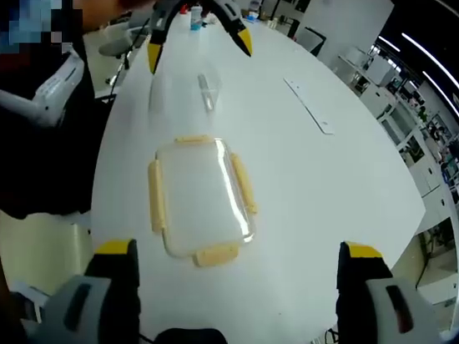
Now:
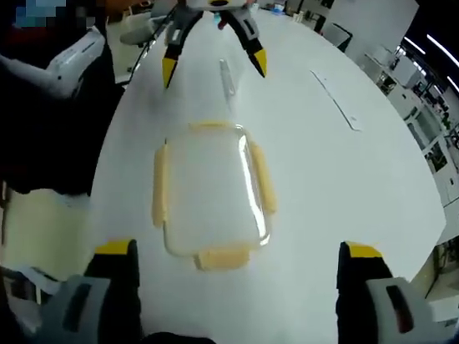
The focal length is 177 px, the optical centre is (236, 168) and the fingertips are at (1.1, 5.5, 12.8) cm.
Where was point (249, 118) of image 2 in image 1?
[228, 130]
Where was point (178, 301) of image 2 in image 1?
[181, 298]
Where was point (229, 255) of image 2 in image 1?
[222, 253]
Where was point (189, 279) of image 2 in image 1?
[187, 276]
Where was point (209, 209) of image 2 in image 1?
[199, 215]
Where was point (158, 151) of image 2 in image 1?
[151, 165]
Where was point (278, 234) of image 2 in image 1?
[262, 233]
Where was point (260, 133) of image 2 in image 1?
[238, 142]
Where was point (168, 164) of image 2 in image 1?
[161, 175]
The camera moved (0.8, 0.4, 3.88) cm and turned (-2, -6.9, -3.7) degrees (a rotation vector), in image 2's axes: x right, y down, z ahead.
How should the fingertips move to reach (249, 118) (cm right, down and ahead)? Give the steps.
Same point in image 1: (228, 130)
Lens distortion: small
Corrected for the turn = (228, 130) rotated by (2, 6.9, 3.7) degrees = (252, 124)
Disparity in y = 124 - 118 = 6 px, too small to triangulate
Depth by eye ≈ 33.2 cm
Right of the camera ≈ 2.6 cm
Down from the camera ≈ -9.7 cm
Offset = (right, down, depth) - fingertips = (2.6, -9.7, 33.2) - (1.1, 5.5, 12.8) = (1.5, -15.2, 20.4) cm
Would closing now pinch that exact spot? no
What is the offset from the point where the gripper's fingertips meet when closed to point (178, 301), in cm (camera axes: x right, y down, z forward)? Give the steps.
Same point in image 1: (181, 298)
Lens distortion: noticeable, but triangulation still works here
Corrected for the turn = (181, 298) rotated by (2, 6.9, 3.7) degrees = (197, 282)
Disparity in x = 197 - 178 = 19 px
Pixels from centre = 197 - 236 = -39 px
Depth = (focal length * move right - pixels from centre * move ahead) / disparity = (177 * 0.8 - (-39) * 3.88) / 19 = (141.6 - (-151.32)) / 19 = 292.92 / 19 = 15.4 cm
Right of the camera ≈ -6.8 cm
Down from the camera ≈ 15.7 cm
Offset = (right, down, depth) - fingertips = (-6.8, 15.7, 15.4) - (1.1, 5.5, 12.8) = (-7.9, 10.2, 2.6) cm
Would closing now pinch that exact spot? no
